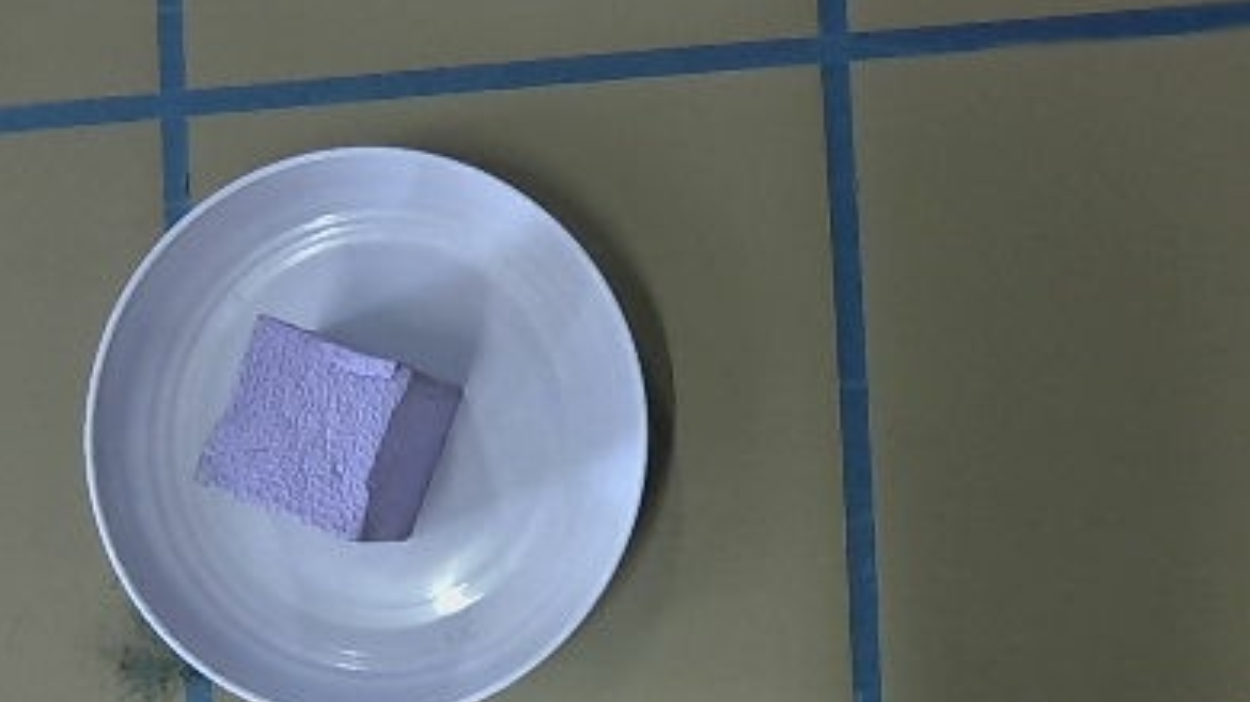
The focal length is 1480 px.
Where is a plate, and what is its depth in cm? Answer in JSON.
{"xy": [402, 251], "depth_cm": 52.6}
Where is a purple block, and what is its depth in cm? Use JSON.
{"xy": [331, 434], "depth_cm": 47.4}
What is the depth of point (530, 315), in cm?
52.1
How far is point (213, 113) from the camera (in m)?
0.541
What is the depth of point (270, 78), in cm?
53.8
